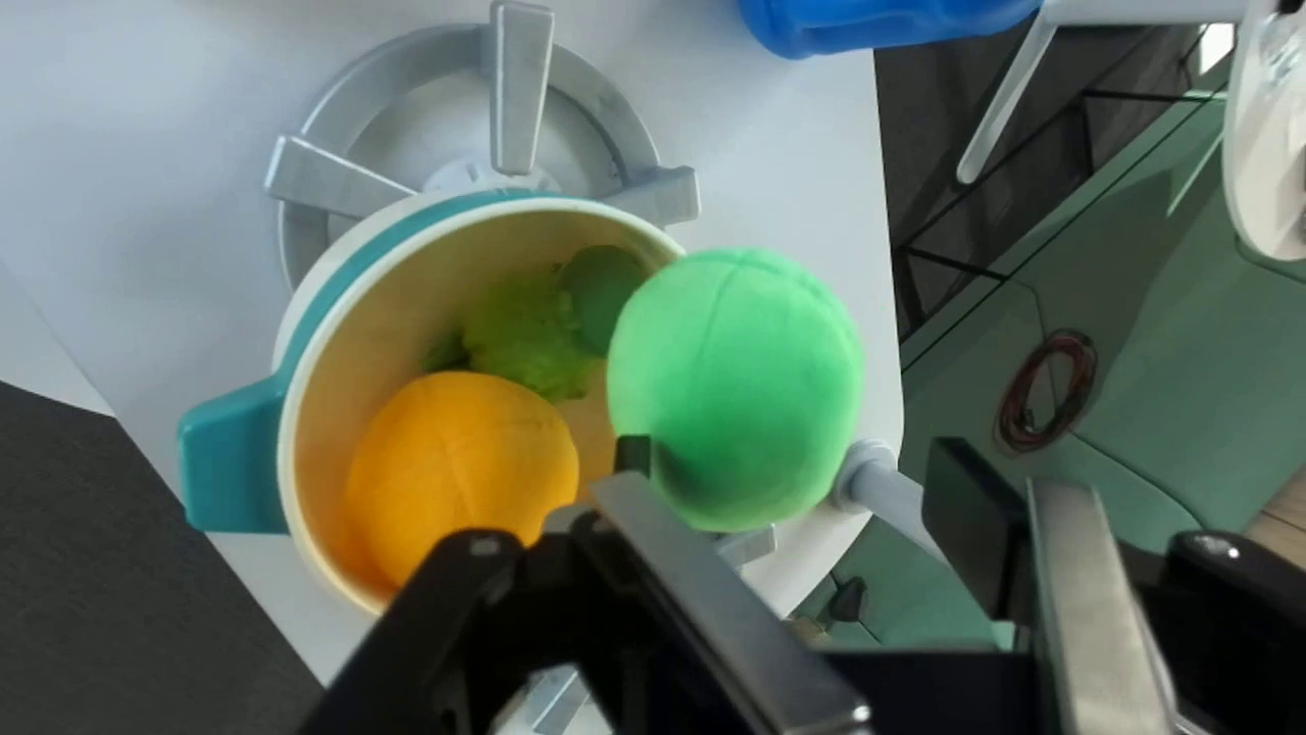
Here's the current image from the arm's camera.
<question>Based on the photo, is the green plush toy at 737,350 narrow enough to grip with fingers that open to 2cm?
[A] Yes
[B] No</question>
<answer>B</answer>
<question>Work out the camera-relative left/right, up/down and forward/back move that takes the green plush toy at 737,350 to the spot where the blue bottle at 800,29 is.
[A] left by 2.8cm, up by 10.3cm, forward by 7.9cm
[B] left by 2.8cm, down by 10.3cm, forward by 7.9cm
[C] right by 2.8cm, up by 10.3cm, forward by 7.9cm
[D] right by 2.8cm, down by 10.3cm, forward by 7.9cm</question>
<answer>C</answer>
